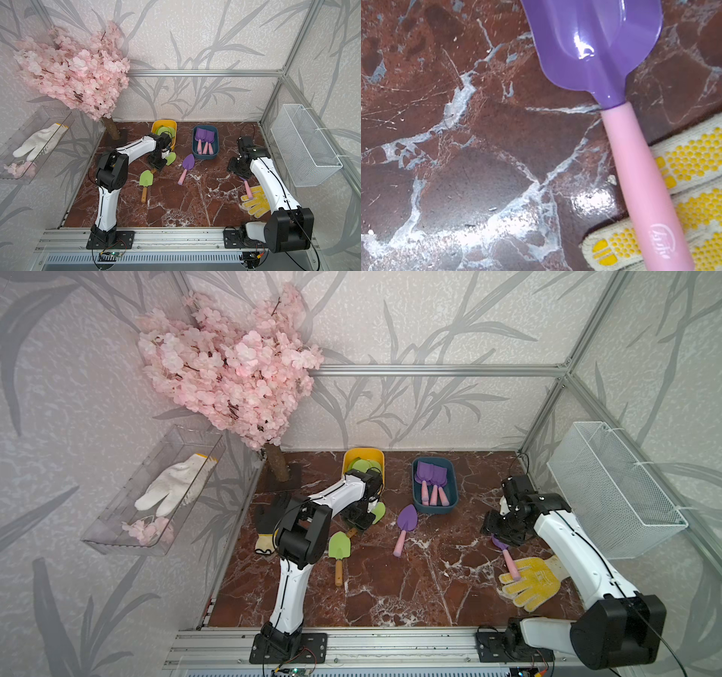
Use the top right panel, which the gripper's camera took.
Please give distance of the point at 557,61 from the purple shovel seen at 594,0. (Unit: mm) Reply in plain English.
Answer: Going straight from the point at 557,61 to the purple shovel seen at 594,0 covers 37 mm.
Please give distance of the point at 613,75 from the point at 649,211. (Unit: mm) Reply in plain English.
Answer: Going straight from the point at 613,75 to the point at 649,211 covers 79 mm.
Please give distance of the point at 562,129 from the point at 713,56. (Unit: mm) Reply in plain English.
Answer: Going straight from the point at 562,129 to the point at 713,56 covers 93 mm.
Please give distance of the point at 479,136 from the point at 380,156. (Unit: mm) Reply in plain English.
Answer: Going straight from the point at 479,136 to the point at 380,156 covers 78 mm.
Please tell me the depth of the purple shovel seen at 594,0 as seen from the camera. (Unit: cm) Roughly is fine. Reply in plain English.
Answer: The depth of the purple shovel seen at 594,0 is 20 cm.
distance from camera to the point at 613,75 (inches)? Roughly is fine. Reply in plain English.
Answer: From the lens, the point at 613,75 is about 8 in away.
